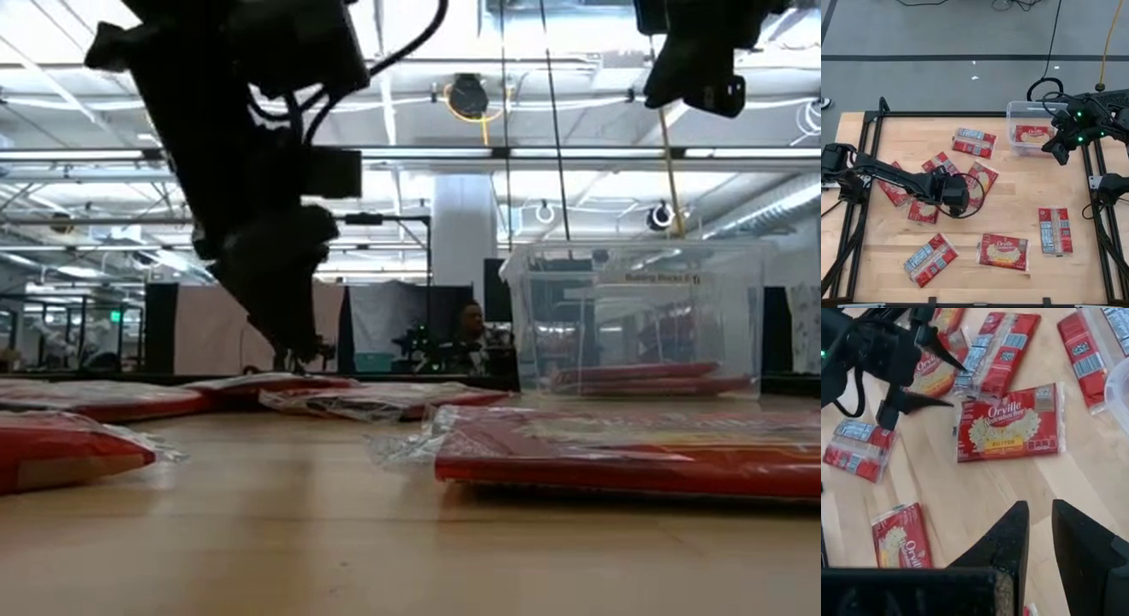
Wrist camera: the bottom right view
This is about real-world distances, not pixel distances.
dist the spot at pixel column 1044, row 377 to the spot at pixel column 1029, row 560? In the real scene, the spot at pixel column 1044, row 377 and the spot at pixel column 1029, row 560 are separated by 10.5 inches, point to point.
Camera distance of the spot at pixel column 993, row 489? The spot at pixel column 993, row 489 has a depth from the camera of 15.9 inches.
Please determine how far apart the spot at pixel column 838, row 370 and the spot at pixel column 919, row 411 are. The distance of the spot at pixel column 838, row 370 from the spot at pixel column 919, row 411 is about 9.0 inches.
